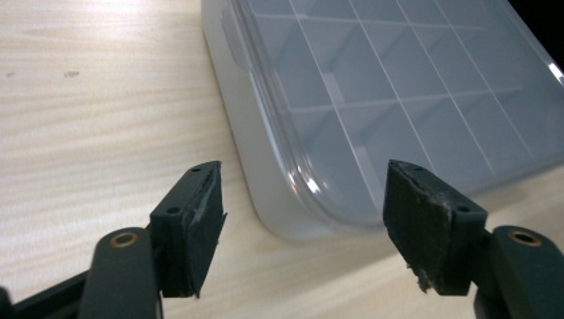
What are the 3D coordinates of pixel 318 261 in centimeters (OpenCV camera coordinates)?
(2.7, 7.3, 20.6)

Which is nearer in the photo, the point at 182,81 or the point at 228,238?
the point at 228,238

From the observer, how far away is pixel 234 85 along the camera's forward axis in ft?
0.637

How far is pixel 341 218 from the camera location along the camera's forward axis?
0.138 m

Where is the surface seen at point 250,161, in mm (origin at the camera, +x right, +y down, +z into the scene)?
(-20, 2, 191)

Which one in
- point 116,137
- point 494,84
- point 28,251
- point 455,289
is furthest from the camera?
point 494,84

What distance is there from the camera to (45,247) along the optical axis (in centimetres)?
15.3

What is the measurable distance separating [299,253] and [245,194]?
0.185 feet

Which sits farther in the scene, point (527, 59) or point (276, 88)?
point (527, 59)

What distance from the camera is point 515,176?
0.660 ft

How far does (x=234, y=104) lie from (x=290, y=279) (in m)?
0.125

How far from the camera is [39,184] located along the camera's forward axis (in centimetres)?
16.4

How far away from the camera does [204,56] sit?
243 mm

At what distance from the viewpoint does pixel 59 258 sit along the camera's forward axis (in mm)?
153

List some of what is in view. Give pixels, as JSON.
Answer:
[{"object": "box", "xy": [373, 112]}]

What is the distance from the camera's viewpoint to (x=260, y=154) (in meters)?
0.176

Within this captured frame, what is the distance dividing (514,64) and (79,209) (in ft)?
1.244

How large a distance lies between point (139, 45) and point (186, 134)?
0.085 m
